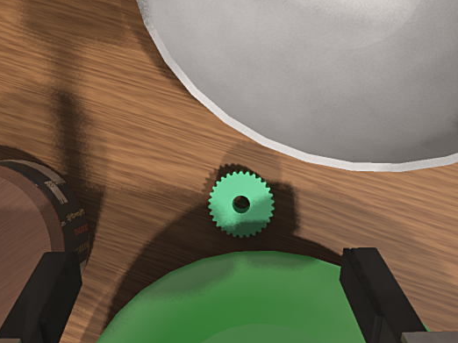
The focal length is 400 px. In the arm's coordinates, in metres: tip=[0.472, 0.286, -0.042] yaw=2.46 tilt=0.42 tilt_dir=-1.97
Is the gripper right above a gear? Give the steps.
Gear: pixel (237, 215)
Where the gripper would land: (223, 230)
Gap right in the image: about 0.007 m
Gap up in the image: about 0.008 m
Image right, in the arm's axes = (cos(yaw), sin(yaw)) = (cos(2.46), sin(2.46)) = (-0.777, 0.630)
Image up, in the arm's axes = (-sin(yaw), cos(yaw)) = (-0.630, -0.777)
Move = gap right * image right + gap up * image up = 0.007 * (-0.777, 0.630) + 0.008 * (-0.630, -0.777) = (-0.010, -0.002) m
Goal = tip + move = (0.472, 0.286) + (-0.010, -0.002) = (0.462, 0.284) m
Distance to move = sqrt((-0.010)^2 + (-0.002)^2) = 0.010 m
Lined up (within 0.02 m)? 0.010 < 0.02, so yes
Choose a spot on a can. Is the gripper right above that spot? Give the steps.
Can: pixel (14, 234)
Where the gripper would land: (223, 230)
Gap right in the image: about -0.094 m
Gap up in the image: about 0.001 m
Image right, in the arm's axes = (cos(yaw), sin(yaw)) = (cos(2.46), sin(2.46)) = (-0.777, 0.630)
Image up, in the arm's axes = (-sin(yaw), cos(yaw)) = (-0.630, -0.777)
Move = gap right * image right + gap up * image up = -0.094 * (-0.777, 0.630) + 0.001 * (-0.630, -0.777) = (0.072, -0.060) m
Goal = tip + move = (0.472, 0.286) + (0.072, -0.060) = (0.544, 0.226) m
Distance to move = sqrt(0.072^2 + (-0.060)^2) = 0.094 m
Lined up (within 0.02 m)? 0.094 >= 0.02, so no
